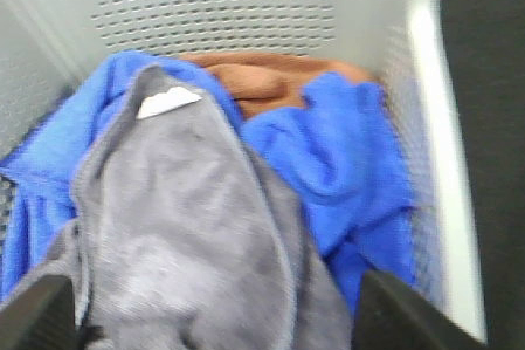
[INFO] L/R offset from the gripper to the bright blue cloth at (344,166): right: 7.7 cm
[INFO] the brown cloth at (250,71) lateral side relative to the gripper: right
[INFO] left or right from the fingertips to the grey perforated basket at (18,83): left
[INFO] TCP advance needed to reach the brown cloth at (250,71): 31.9 cm
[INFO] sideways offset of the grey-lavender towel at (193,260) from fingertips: left: 0.8 cm
